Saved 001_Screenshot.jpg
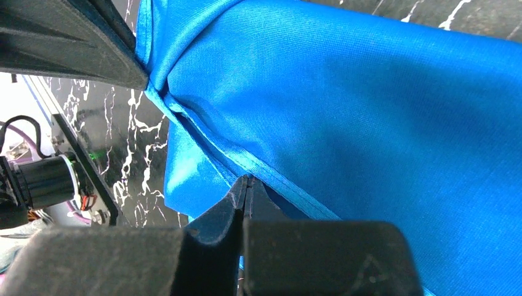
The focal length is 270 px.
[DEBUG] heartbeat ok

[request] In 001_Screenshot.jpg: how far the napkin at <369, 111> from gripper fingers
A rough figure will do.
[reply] 75mm.
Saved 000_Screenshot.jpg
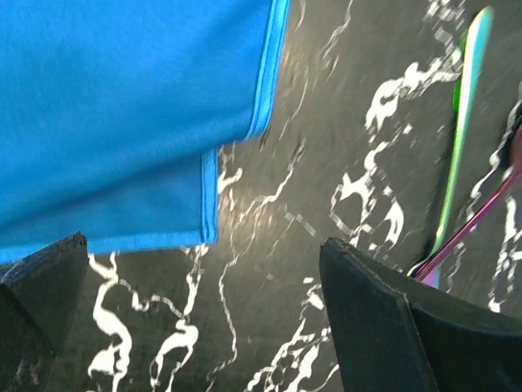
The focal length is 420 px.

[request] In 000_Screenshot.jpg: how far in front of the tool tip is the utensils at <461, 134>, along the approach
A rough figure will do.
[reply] 105mm.
